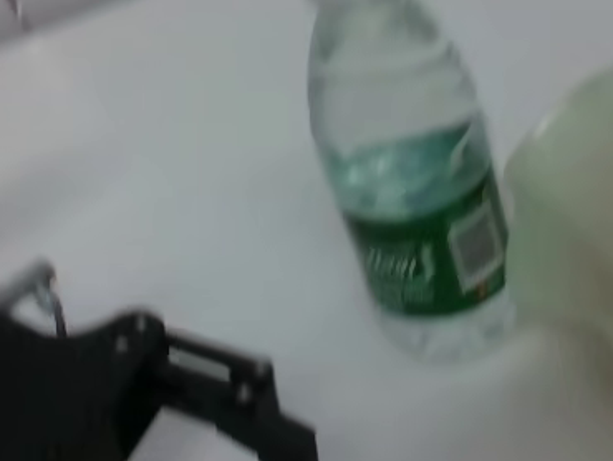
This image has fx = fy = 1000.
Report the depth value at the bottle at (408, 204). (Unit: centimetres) 33.5 cm
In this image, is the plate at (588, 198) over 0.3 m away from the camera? yes
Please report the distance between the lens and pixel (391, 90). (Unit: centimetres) 31.8 cm
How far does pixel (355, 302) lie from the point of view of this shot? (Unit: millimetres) 430 mm
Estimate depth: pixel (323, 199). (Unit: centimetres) 49.4 cm
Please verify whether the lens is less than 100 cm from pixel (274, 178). yes
